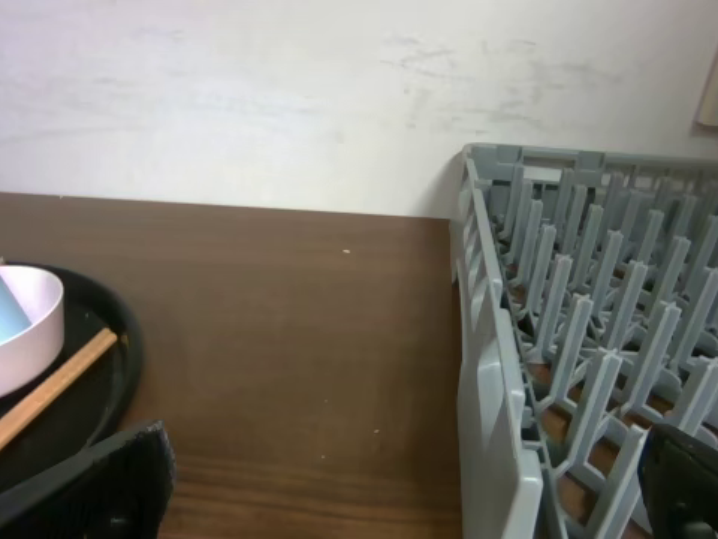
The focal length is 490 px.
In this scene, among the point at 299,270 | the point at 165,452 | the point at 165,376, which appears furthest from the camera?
the point at 299,270

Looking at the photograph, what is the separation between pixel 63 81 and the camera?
1.917 feet

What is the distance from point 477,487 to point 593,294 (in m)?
0.251

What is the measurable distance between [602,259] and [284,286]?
0.962 feet

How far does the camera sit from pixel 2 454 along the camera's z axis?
11.96 inches

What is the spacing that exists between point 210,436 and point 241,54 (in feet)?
1.369

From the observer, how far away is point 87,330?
15.83 inches

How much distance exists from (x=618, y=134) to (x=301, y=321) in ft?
1.406

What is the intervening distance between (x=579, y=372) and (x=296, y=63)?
434 mm

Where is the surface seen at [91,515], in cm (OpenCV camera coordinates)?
(-4.0, 3.7, 7.6)

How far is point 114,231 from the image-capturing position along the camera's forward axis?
1.890 ft

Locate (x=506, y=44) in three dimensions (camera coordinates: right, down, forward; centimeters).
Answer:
(16.1, -24.6, 51.5)

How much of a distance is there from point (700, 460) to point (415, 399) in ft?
0.912

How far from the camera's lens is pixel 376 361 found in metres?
0.380

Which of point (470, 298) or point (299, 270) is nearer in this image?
point (470, 298)

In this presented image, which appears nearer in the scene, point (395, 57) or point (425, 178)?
point (395, 57)

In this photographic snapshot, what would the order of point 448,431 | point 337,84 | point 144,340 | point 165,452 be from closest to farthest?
point 165,452 < point 448,431 < point 144,340 < point 337,84

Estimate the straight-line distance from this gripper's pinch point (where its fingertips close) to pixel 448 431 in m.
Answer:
0.240

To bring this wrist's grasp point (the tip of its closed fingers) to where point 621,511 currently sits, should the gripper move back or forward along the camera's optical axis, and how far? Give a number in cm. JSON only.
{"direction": "forward", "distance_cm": 12.8}

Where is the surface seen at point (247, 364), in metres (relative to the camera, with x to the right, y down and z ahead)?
(-0.084, 0.072, 0.377)

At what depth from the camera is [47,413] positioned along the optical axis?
1.083 ft

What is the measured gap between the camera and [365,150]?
1.928ft

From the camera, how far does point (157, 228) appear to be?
1.909 feet

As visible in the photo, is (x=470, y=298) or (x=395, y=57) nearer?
(x=470, y=298)

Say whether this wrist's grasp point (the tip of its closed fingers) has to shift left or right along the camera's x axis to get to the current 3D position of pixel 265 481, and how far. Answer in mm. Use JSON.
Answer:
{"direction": "left", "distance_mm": 62}

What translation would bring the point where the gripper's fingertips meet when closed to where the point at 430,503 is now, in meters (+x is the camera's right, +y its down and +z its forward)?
(0.033, 0.098, 0.177)

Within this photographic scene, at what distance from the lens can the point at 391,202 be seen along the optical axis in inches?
24.30
